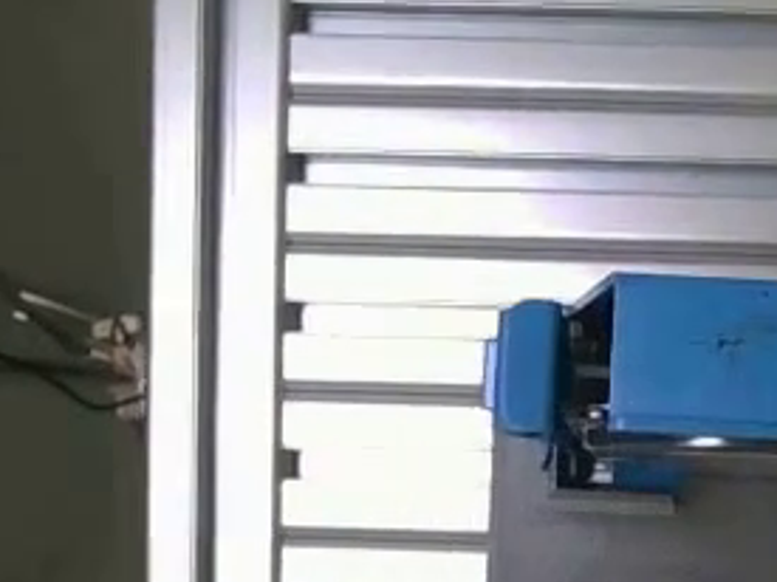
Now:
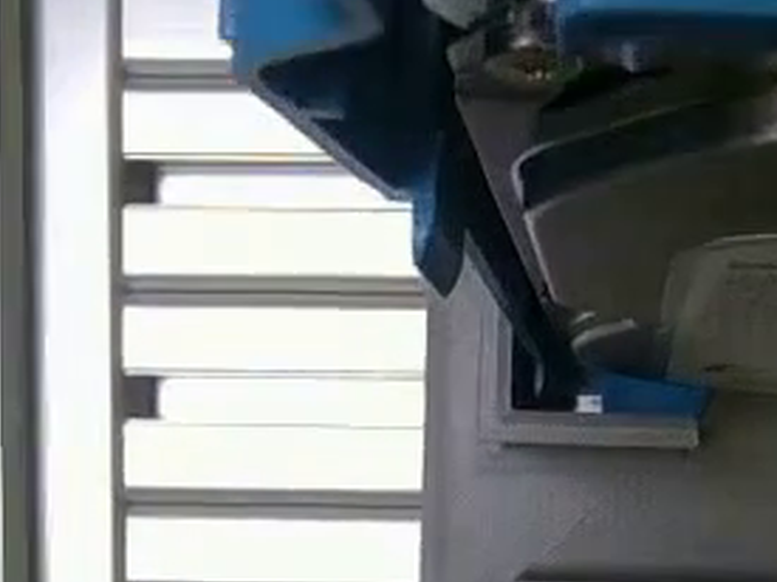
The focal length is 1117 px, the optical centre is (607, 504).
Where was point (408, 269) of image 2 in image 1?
[480, 381]
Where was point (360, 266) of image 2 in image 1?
[455, 377]
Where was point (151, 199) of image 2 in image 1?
[300, 327]
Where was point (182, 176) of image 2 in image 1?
[324, 311]
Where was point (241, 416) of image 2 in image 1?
[363, 478]
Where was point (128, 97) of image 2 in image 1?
[289, 258]
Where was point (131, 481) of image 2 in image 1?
[286, 522]
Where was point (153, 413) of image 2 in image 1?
[297, 475]
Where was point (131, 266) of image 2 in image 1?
[288, 374]
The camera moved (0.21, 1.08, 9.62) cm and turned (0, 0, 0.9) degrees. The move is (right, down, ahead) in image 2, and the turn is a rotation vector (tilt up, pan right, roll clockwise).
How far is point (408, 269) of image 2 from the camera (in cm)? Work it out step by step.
Same point in image 1: (480, 381)
Lens distortion: small
With the camera's turn undone = (480, 381) rotated by (0, 0, -0.9) degrees = (478, 383)
Parallax in y = 383 - 269 = 114 px
Pixels from centre = 383 - 504 = -121 px
Depth = (focal length · move down - pixels from centre · move ahead) / parallax = (1117 · 1.08 - (-121) · 9.62) / 114 = (1206.36 - (-1164.02)) / 114 = 2370.38 / 114 = 20.8 cm
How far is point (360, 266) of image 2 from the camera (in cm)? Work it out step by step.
Same point in image 1: (455, 377)
Lens distortion: small
With the camera's turn undone = (455, 377) rotated by (0, 0, -0.9) degrees = (453, 379)
Parallax in y = 379 - 266 = 113 px
Pixels from centre = 379 - 504 = -125 px
Depth = (focal length · move down - pixels from centre · move ahead) / parallax = (1117 · 1.08 - (-125) · 9.62) / 113 = (1206.36 - (-1202.5)) / 113 = 2408.86 / 113 = 21.3 cm
